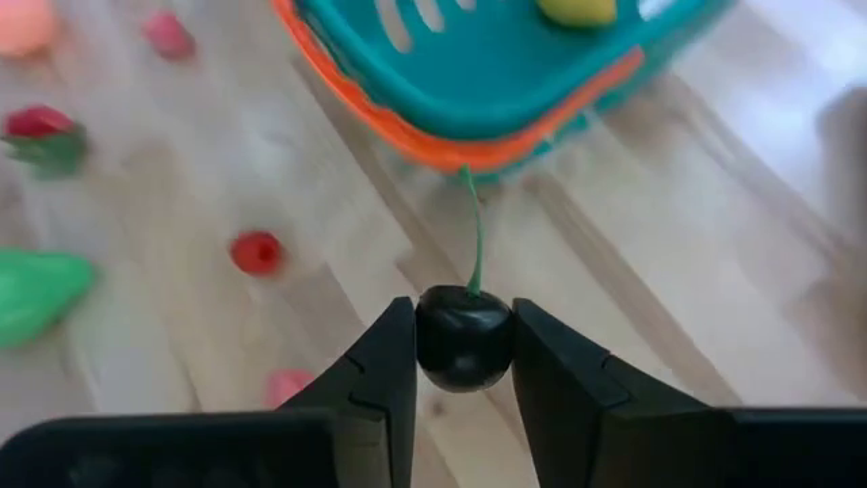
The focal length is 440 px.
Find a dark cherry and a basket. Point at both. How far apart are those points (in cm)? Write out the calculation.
Dark cherry: at (465, 327), depth ≈ 9.8 cm
Basket: at (501, 52), depth ≈ 28.2 cm
Offset across the image ≈ 14.6 cm
Depth offset = 28.2 - 9.8 = 18.4 cm
Total distance = sqrt(offset across the image^2 + depth offset^2) = sqrt(14.6^2 + 18.4^2) = 23.5 cm
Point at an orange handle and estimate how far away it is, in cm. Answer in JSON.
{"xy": [440, 153], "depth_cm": 15.9}
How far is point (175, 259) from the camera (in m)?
0.24
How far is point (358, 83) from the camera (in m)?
0.17
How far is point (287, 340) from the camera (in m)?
0.23
